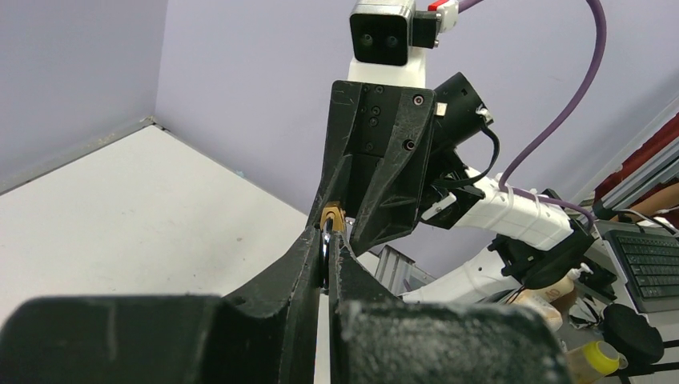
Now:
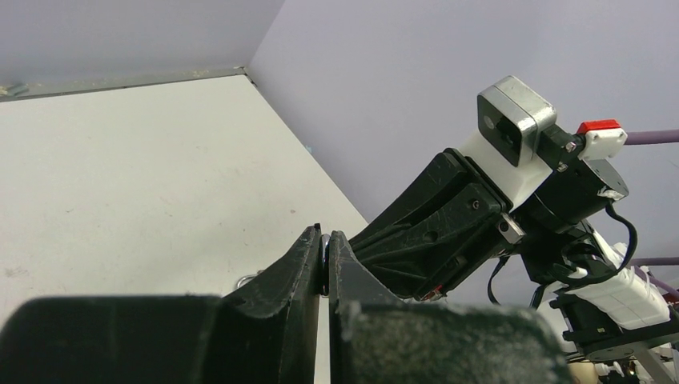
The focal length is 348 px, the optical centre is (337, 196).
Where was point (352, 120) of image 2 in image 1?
[269, 133]
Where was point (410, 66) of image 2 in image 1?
[300, 67]
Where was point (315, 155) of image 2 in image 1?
[250, 176]
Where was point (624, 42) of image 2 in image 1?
out of view
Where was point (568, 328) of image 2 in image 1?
[505, 264]
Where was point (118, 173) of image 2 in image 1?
[46, 268]
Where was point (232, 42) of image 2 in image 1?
[127, 98]
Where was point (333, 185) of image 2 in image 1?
[274, 199]
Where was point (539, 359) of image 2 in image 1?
on the gripper
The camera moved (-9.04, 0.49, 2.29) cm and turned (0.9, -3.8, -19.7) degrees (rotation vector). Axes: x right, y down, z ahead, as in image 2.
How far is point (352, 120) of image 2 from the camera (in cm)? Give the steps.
In image 1: (269, 133)
Lens distortion: small
Corrected for the turn = (269, 133) rotated by (-0.9, 3.8, 19.7) degrees = (316, 124)
Shift in x = 316 - 352 = -36 px
Pixels from centre = 316 - 337 = -21 px
Depth = (focal length * move right - pixels from centre * move ahead) / shift = (348 * (-9.04) - (-21) * 2.29) / (-36) = (-3145.92 - (-48.09)) / (-36) = -3097.83 / (-36) = 86.1 cm
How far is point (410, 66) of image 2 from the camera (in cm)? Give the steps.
In image 1: (300, 67)
Lens distortion: small
Corrected for the turn = (300, 67) rotated by (-0.9, 3.8, 19.7) degrees = (367, 72)
Shift in x = 367 - 410 = -43 px
Pixels from centre = 367 - 337 = 30 px
Depth = (focal length * move right - pixels from centre * move ahead) / shift = (348 * (-9.04) - 30 * 2.29) / (-43) = (-3145.92 - 68.7) / (-43) = -3214.62 / (-43) = 74.8 cm
